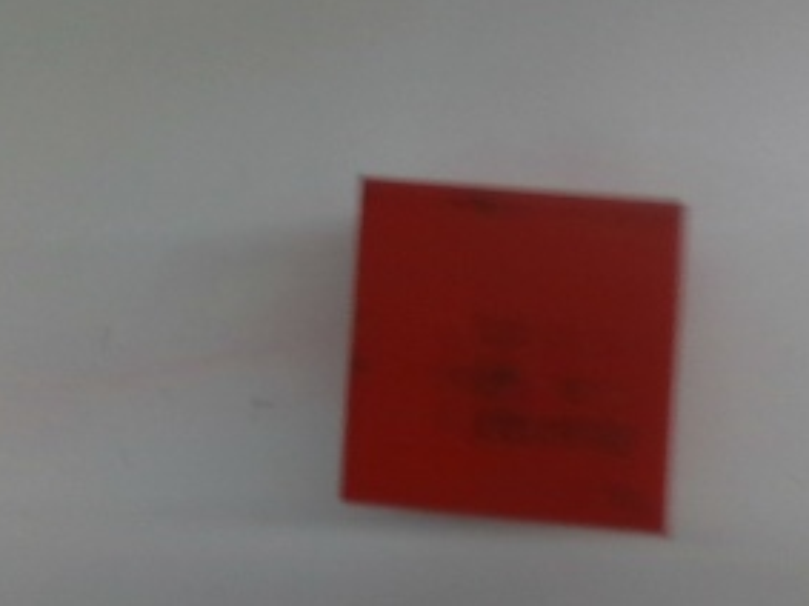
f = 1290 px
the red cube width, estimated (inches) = 2
